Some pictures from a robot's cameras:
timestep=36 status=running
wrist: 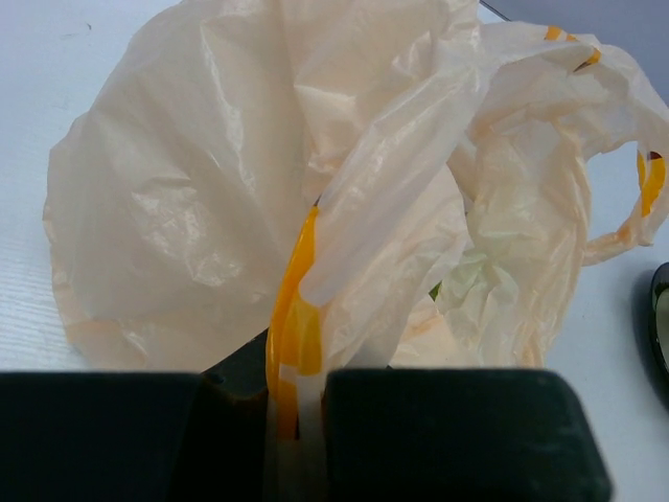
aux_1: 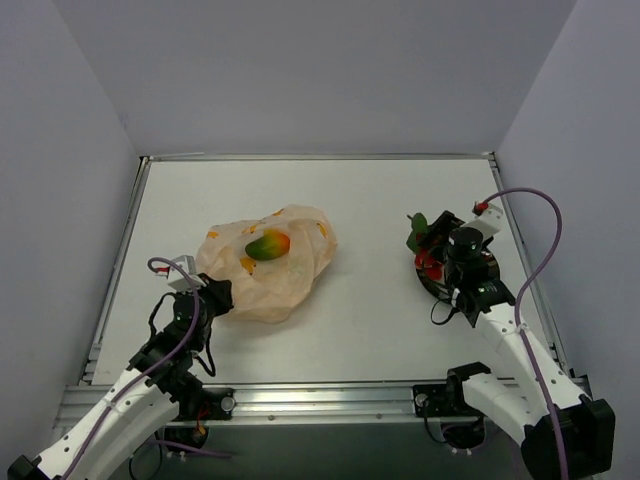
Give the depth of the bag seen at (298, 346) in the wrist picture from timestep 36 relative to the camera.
8.0 centimeters.
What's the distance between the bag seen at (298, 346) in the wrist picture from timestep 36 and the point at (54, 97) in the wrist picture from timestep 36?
26.8 centimeters.
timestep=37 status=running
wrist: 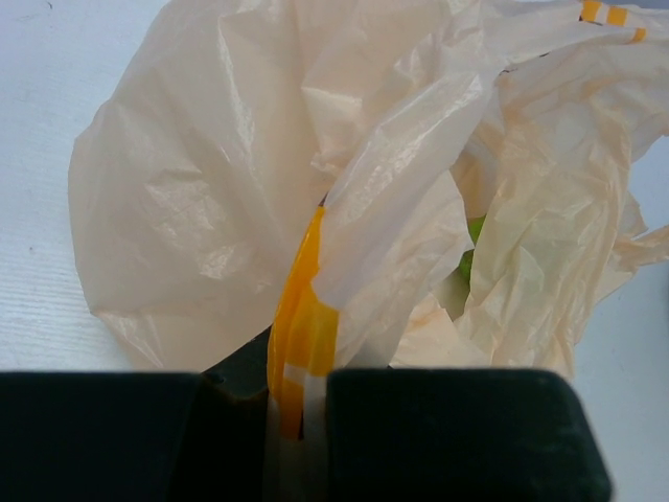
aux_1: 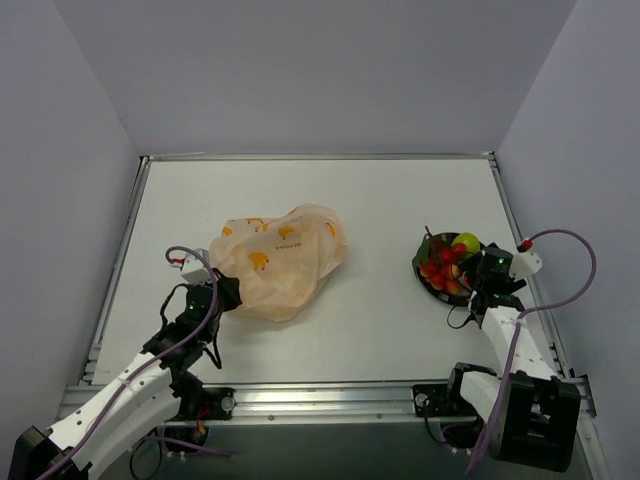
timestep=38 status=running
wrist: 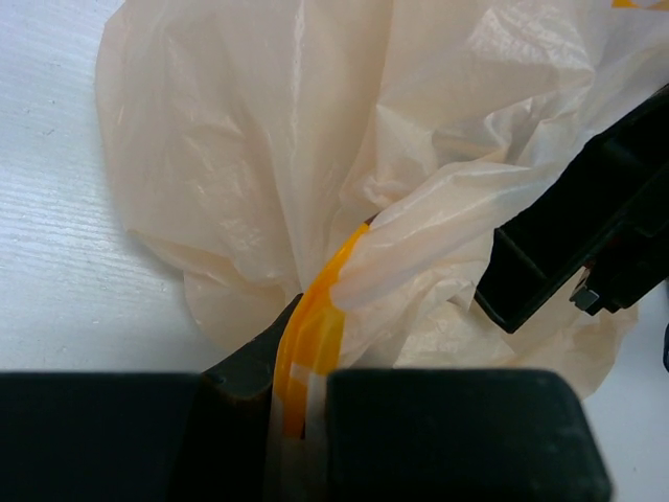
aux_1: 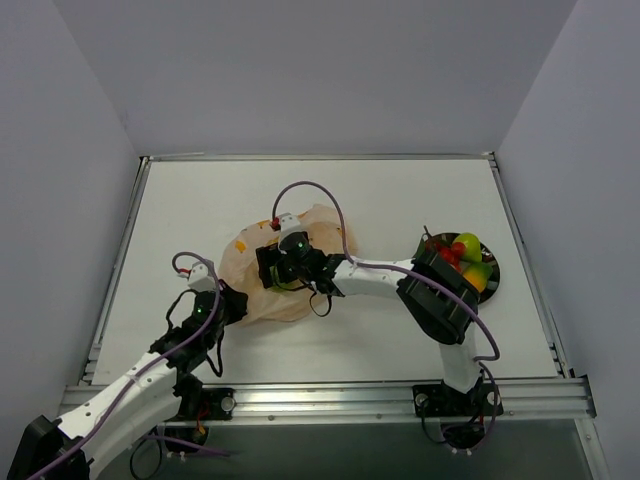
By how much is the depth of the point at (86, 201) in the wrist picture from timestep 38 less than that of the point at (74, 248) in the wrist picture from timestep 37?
4.6 centimeters.
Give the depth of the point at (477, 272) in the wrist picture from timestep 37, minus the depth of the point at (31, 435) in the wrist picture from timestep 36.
25.4 centimeters.
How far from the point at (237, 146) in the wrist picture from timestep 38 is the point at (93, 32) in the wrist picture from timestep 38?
8.5 centimeters.
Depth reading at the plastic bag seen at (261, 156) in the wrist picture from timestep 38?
17.6 centimeters.
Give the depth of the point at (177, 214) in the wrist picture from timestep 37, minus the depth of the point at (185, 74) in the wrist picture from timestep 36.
2.8 centimeters.
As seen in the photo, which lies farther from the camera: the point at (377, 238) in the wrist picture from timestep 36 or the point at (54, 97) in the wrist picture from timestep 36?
The point at (54, 97) in the wrist picture from timestep 36.
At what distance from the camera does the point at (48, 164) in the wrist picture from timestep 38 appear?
16.6 centimeters.
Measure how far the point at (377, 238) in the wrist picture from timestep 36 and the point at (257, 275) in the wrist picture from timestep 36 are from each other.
9.6 centimeters.
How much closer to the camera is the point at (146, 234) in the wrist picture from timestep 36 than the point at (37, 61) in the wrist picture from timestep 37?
5.9 centimeters.
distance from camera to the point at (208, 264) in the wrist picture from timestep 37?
19.7 centimeters.
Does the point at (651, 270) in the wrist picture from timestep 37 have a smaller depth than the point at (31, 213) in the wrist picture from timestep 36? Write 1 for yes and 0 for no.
0
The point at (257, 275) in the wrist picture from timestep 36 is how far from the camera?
18.3 centimeters.
